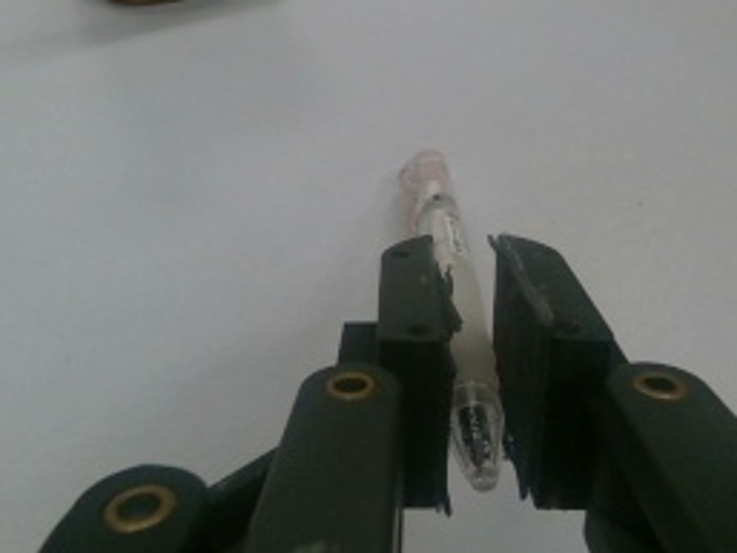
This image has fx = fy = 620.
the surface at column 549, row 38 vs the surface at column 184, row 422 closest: the surface at column 184, row 422
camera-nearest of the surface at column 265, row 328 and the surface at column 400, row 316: the surface at column 400, row 316
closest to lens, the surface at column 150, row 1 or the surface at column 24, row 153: the surface at column 24, row 153
